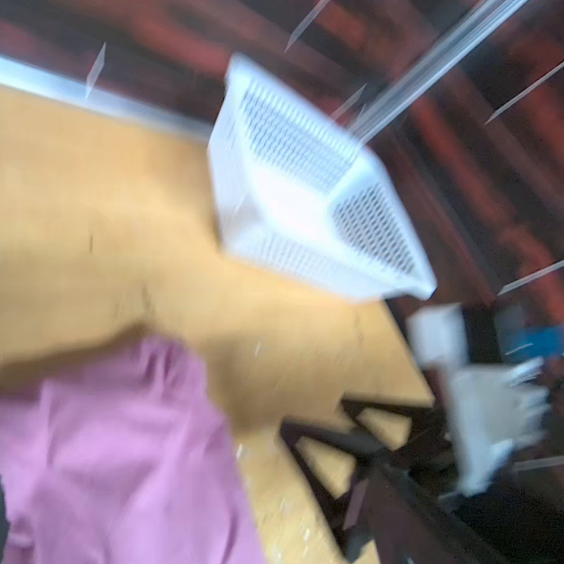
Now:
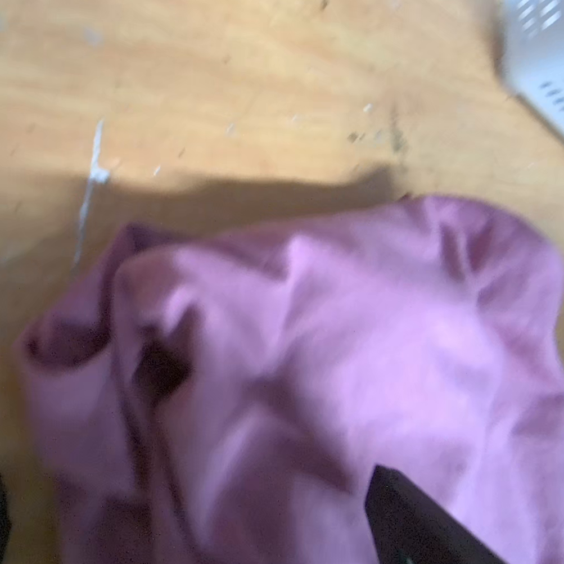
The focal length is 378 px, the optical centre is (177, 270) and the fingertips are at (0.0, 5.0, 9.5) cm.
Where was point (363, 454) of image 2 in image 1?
[94, 476]
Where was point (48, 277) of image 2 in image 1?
out of view
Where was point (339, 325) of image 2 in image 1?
[70, 418]
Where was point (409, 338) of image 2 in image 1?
[111, 417]
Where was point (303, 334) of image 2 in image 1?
[56, 426]
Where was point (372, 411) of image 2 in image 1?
[96, 455]
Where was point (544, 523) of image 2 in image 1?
[228, 493]
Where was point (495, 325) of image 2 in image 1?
[178, 398]
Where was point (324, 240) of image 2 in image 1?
[60, 378]
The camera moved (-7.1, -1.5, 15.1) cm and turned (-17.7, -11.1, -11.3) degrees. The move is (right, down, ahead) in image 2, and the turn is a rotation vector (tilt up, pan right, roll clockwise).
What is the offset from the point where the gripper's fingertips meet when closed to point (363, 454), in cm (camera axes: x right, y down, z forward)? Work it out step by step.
Match in image 1: (94, 476)
Lens distortion: small
Without the rotation = (94, 476) rotated by (17.7, 11.1, 11.3) degrees = (150, 329)
Disparity in x = 150 - 363 = -213 px
Pixels from centre = 150 - 177 = -27 px
Depth = (focal length · move right - pixels from centre · move ahead) / disparity = (378 · (-7.1) - (-27) · 15.1) / (-213) = (-2683.8 - (-407.7)) / (-213) = -2276.1 / (-213) = 10.7 cm
Right of the camera ≈ 5.3 cm
Down from the camera ≈ 4.9 cm
Offset = (right, down, depth) - fingertips = (5.3, 4.9, 10.7) - (0.0, 5.0, 9.5) = (5.3, -0.1, 1.2) cm
Between the fingers? no
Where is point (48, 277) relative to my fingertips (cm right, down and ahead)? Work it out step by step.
Match in image 1: out of view, so can't triangulate
Depth by eye ≈ 10.9 cm
Right of the camera = (x - centre x) · depth / focal length = (48 - 177) · 10.9 / 378 = -3.7 cm
Down from the camera = (y - centre y) · depth / focal length = (277 - 270) · 10.9 / 378 = 0.2 cm
Offset = (right, down, depth) - fingertips = (-3.7, 0.2, 10.9) - (0.0, 5.0, 9.5) = (-3.7, -4.8, 1.4) cm
Between the fingers? no
